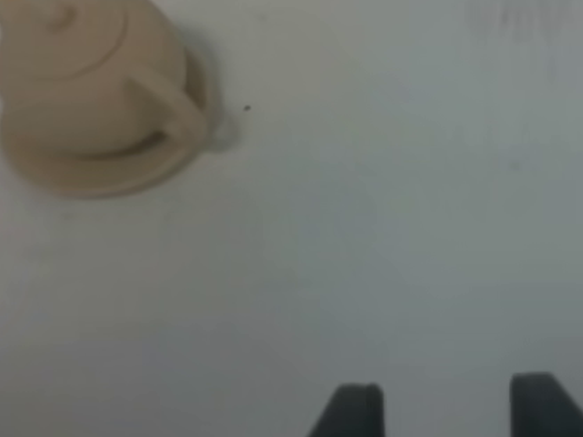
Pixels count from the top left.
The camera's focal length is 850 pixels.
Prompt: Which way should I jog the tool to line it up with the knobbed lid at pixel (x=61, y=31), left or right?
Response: left

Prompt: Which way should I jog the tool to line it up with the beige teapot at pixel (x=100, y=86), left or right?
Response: left

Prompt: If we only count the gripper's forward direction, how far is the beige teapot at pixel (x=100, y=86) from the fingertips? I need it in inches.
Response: 11

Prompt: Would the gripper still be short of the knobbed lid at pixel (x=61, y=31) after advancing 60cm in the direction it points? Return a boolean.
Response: false

